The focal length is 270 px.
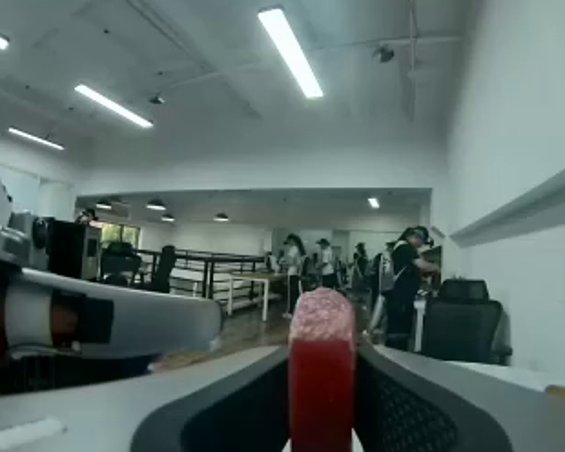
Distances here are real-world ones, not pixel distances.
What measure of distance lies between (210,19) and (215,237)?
445.8 cm

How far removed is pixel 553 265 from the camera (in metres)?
0.912

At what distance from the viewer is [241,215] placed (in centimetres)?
606.1

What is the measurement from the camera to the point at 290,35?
1983mm

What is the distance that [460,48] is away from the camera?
194.7 centimetres

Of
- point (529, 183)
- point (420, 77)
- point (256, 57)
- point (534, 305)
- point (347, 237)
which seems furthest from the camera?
point (347, 237)

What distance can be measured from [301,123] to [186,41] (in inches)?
82.69

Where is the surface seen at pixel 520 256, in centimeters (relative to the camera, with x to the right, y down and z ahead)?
(142.7, 19.6, 129.0)

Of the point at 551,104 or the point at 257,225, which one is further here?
the point at 257,225

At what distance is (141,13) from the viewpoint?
2.482 m

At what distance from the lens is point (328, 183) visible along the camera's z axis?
13.111 ft

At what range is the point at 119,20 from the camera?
2.739m

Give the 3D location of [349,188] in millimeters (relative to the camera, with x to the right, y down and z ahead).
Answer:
(958, -546, 3880)

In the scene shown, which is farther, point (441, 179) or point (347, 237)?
point (347, 237)

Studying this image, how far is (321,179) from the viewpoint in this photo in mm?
4055

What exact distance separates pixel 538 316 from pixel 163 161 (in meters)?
6.068

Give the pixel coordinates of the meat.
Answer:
[321, 398]

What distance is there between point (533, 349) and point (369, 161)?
3204mm
